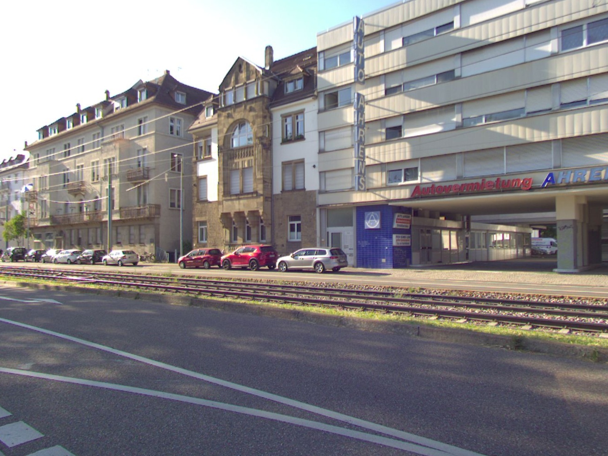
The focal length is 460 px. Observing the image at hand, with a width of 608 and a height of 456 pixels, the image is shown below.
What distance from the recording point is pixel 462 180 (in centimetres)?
2605

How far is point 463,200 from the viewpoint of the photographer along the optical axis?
27.0 m

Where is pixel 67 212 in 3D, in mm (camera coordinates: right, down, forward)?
(-30220, -1895, 57633)

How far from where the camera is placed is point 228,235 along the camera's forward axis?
3788 cm

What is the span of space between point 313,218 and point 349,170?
4209mm

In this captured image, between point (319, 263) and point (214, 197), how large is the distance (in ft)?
52.3

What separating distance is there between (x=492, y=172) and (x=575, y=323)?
696 inches

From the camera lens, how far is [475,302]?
38.7 ft

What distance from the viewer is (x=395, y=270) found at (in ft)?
91.5

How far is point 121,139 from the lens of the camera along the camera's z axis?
49.8m

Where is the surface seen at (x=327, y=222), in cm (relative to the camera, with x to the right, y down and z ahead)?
(159, -36, 3227)

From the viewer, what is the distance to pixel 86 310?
9636mm

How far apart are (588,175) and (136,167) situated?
130 ft

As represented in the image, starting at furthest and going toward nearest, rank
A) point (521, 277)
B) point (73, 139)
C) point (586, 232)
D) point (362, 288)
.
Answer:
point (73, 139), point (586, 232), point (521, 277), point (362, 288)

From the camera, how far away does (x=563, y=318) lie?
362 inches

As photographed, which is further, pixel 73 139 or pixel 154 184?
pixel 73 139

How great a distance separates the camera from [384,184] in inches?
1148

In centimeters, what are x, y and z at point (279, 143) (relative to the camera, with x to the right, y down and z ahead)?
(-184, -619, 3474)

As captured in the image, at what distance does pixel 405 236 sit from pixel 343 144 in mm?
7257

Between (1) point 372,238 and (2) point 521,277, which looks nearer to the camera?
(2) point 521,277

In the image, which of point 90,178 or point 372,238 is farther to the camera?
point 90,178

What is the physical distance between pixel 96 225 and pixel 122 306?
46.5 meters

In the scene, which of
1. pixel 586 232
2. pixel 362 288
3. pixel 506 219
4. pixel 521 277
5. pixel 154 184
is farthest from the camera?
pixel 506 219
